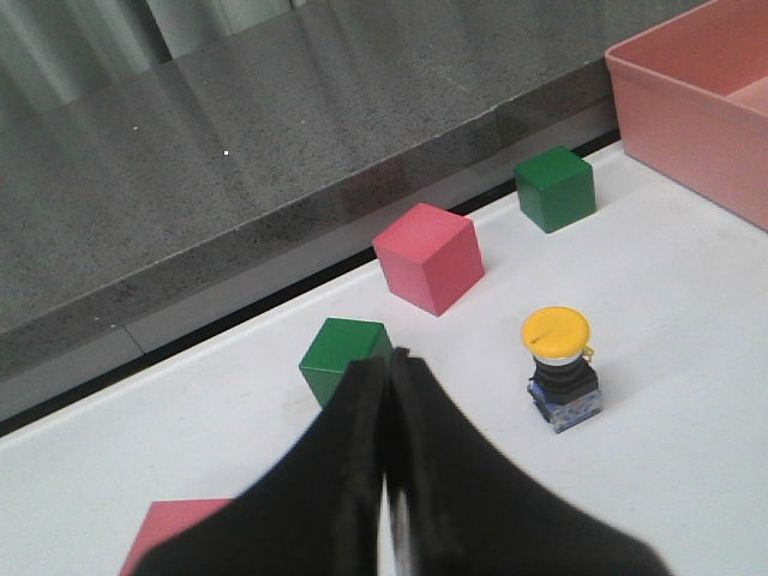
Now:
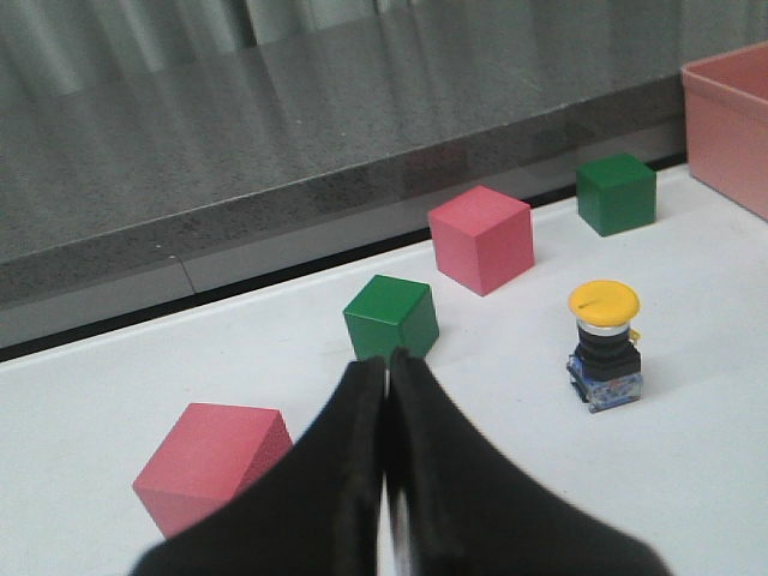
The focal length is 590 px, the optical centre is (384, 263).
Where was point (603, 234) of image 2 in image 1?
[547, 231]
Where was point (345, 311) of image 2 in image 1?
[300, 365]
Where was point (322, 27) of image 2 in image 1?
[237, 29]
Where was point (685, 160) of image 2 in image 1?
[620, 138]
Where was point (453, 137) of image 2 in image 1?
[384, 156]
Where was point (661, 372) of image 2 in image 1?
[619, 378]
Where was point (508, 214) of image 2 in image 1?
[452, 233]
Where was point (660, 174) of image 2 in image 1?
[597, 156]
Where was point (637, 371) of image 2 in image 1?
[596, 388]
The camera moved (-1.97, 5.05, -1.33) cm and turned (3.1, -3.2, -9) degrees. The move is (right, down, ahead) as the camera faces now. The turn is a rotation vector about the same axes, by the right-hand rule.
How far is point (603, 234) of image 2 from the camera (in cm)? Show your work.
In image 1: (547, 231)
Lens distortion: small
Corrected for the turn = (547, 231) rotated by (-3.1, 3.2, 9) degrees = (583, 291)
Shift in y = 291 - 234 = 57 px
Pixels from centre = 291 - 263 = 28 px
Depth = (focal length × move down - pixels from centre × move ahead) / shift = (590 × 5.05 - 28 × (-1.33)) / 57 = (2979.5 - (-37.24)) / 57 = 3016.74 / 57 = 52.9 cm
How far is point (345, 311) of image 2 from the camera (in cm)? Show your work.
In image 1: (300, 365)
Lens distortion: small
Corrected for the turn = (300, 365) rotated by (-3.1, 3.2, 9) degrees = (315, 385)
Shift in y = 385 - 311 = 74 px
Pixels from centre = 385 - 263 = 122 px
Depth = (focal length × move down - pixels from centre × move ahead) / shift = (590 × 5.05 - 122 × (-1.33)) / 74 = (2979.5 - (-162.26)) / 74 = 3141.76 / 74 = 42.5 cm
